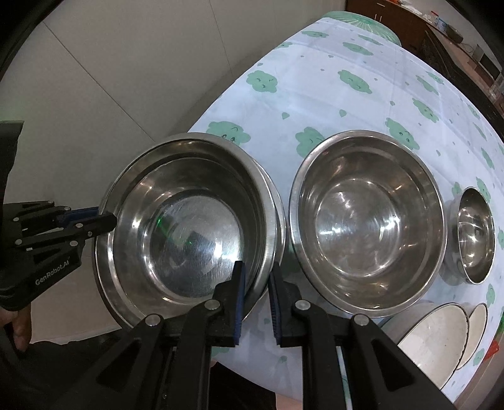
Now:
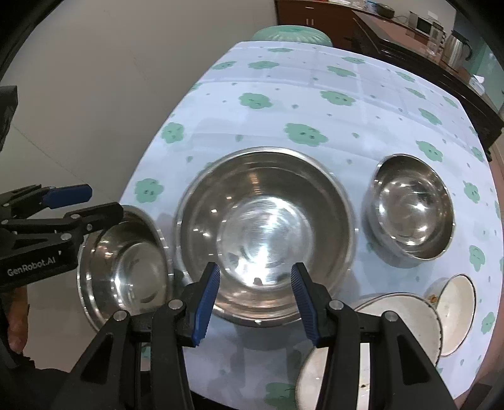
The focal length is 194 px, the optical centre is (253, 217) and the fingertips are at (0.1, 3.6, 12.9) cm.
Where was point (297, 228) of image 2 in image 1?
[388, 223]
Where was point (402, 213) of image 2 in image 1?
[462, 238]
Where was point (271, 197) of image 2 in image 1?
[373, 186]
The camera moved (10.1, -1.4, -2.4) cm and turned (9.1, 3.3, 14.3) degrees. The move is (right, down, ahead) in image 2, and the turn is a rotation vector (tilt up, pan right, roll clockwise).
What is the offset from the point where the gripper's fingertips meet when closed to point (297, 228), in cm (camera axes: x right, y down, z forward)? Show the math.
Match in image 1: (388, 223)
Lens distortion: too large to triangulate
Depth ≈ 22.6 cm
Right of the camera ≈ 5.3 cm
Down from the camera ≈ 1.4 cm
From the fingertips = (right, down, depth) - fingertips = (5.3, 1.4, 22.6) - (0.1, 3.6, 12.9) = (5.2, -2.2, 9.7) cm
Would closing now pinch that exact spot? no
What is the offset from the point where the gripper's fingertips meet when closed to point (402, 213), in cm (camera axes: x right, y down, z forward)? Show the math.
Match in image 1: (462, 238)
Lens distortion: too large to triangulate
Depth ≈ 17.7 cm
Right of the camera ≈ 17.4 cm
Down from the camera ≈ -0.4 cm
From the fingertips = (right, down, depth) - fingertips = (17.4, -0.4, 17.7) - (0.1, 3.6, 12.9) = (17.3, -4.0, 4.8) cm
Would closing now pinch that exact spot? no
